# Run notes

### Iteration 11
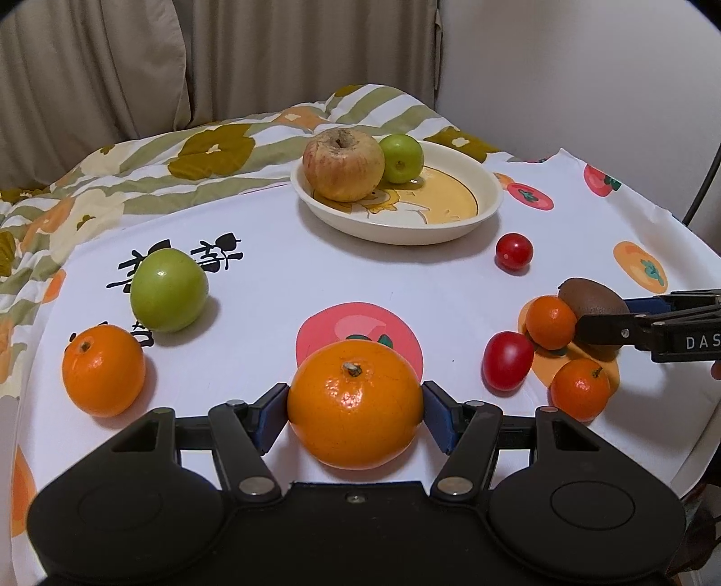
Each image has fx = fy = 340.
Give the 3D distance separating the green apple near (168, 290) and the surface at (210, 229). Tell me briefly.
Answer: 0.127 metres or so.
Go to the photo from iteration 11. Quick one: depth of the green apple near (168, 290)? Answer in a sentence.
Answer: Its depth is about 0.184 metres.

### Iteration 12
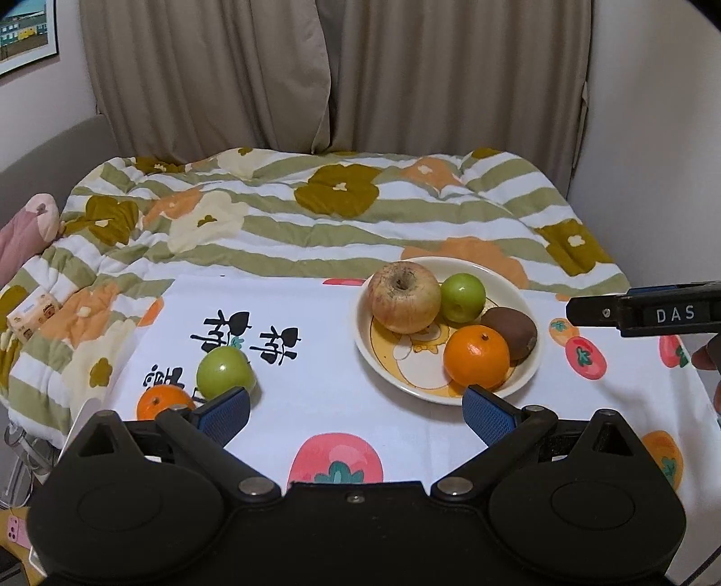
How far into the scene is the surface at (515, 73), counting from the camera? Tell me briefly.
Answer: Depth: 0.957 metres.
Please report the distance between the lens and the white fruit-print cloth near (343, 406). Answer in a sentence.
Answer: The white fruit-print cloth near (343, 406) sits about 0.299 metres away.
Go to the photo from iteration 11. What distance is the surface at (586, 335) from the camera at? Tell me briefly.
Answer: 0.176 metres.
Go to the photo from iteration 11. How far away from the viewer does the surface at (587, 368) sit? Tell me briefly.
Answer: About 0.160 metres from the camera.
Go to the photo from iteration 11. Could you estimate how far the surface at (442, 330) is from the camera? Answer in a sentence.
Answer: I'd say 0.216 metres.
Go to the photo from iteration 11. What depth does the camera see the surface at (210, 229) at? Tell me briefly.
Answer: Somewhere near 0.291 metres.
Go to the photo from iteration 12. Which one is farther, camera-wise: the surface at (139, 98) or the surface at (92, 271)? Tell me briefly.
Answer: The surface at (139, 98).
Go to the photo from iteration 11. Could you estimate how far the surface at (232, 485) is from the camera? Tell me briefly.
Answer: Around 0.060 metres.
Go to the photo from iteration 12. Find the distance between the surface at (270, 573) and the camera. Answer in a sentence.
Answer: It's roughly 0.039 metres from the lens.
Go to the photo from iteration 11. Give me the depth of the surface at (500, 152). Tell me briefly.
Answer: Roughly 0.758 metres.
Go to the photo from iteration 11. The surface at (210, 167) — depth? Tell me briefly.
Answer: About 0.765 metres.
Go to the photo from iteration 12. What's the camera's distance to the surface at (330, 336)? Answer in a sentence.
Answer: I'd say 0.359 metres.
